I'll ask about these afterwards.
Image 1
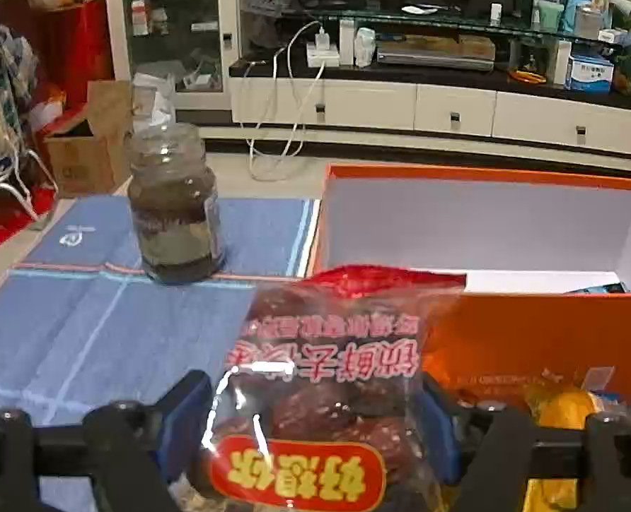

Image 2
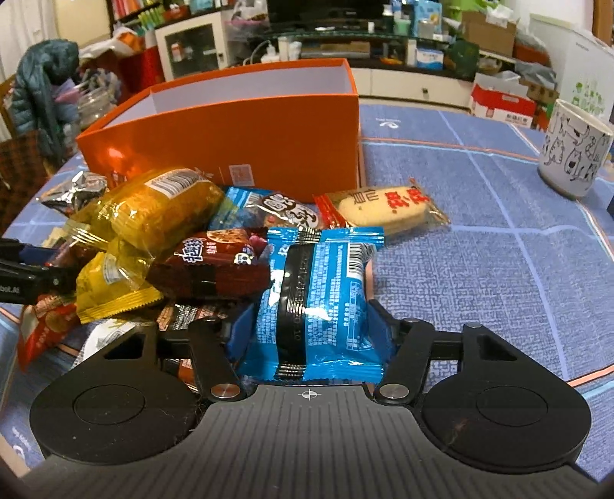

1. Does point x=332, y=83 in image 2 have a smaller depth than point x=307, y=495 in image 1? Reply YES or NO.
NO.
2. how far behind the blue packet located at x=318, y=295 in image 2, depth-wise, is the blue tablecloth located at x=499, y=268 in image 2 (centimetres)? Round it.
7
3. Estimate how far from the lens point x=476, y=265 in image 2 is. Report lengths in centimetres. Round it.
20
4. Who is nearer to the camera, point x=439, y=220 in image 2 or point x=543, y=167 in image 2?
point x=439, y=220 in image 2
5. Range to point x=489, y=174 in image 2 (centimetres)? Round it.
29
